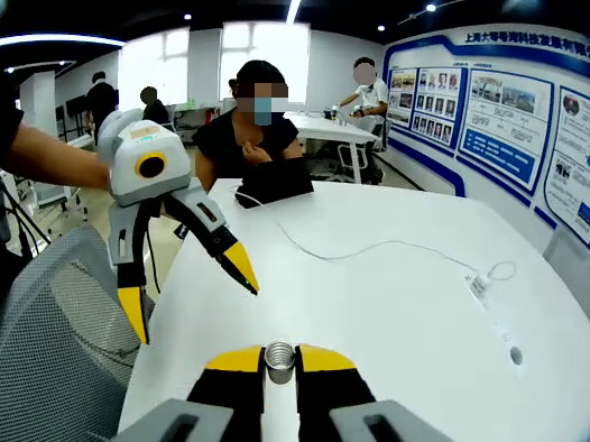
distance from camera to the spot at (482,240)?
Depth: 55.2 centimeters.
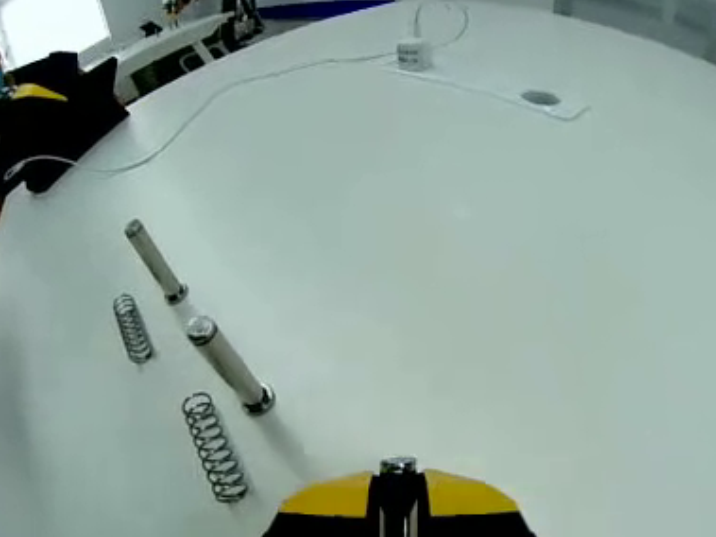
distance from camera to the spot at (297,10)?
Depth: 319.3 centimeters.
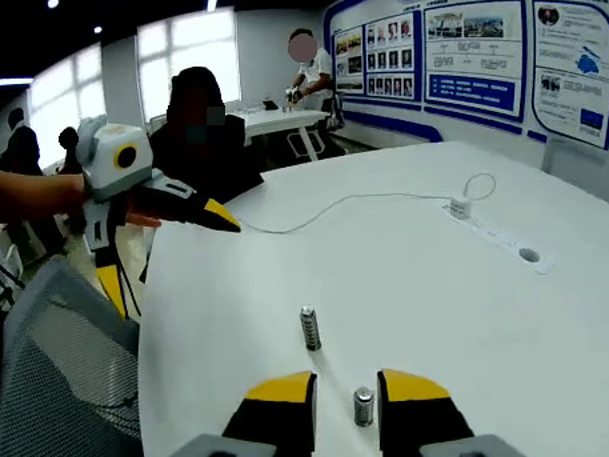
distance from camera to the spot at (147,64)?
Depth: 336.6 centimeters.
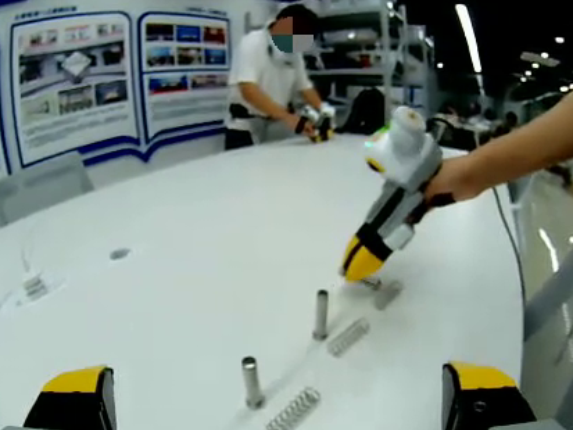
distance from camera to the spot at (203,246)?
Depth: 48.6 centimeters.
